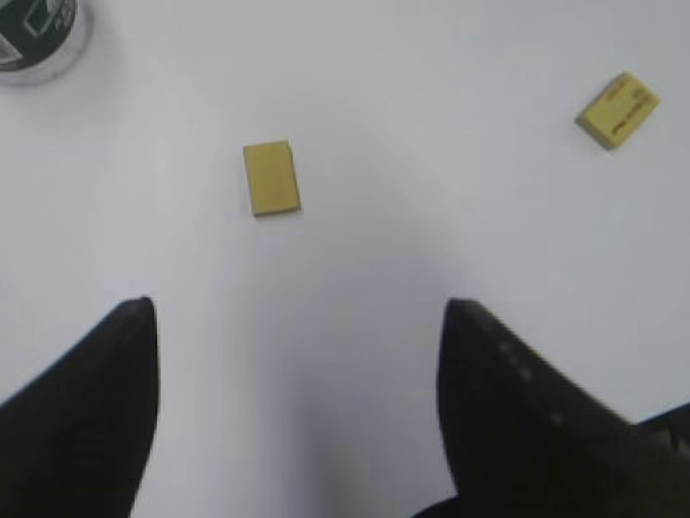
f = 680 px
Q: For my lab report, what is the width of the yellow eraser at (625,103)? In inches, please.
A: Approximately 0.9 inches.
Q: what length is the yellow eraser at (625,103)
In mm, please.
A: About 34 millimeters, I think.
